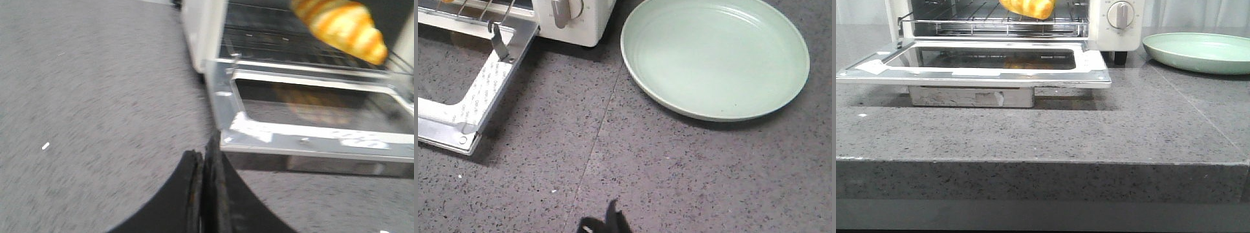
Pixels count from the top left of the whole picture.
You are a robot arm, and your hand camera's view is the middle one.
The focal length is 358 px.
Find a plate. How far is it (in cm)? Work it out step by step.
Pixel: (715, 52)
Edges: (621, 53), (808, 53)
Apparent size = 808 - 621 = 187 px
Actual size ≈ 19.5 cm
Depth = focal length · actual size / apparent size = 358 · 19.5 / 187 = 37.3 cm
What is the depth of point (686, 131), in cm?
36.1
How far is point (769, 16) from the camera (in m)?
0.417
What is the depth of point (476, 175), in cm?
33.5
